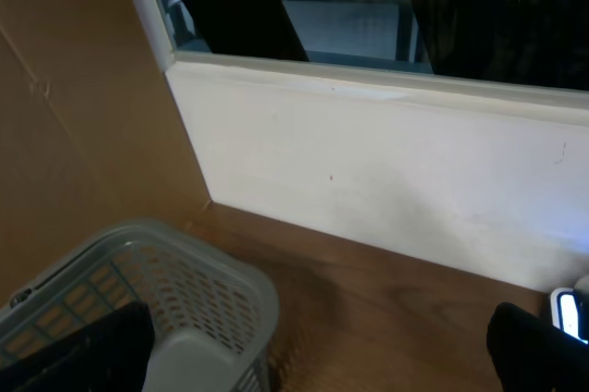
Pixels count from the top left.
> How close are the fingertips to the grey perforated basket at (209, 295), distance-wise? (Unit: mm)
449 mm from the fingertips.
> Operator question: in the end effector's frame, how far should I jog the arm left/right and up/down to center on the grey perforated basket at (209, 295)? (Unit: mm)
It's 154 mm left and 276 mm down.
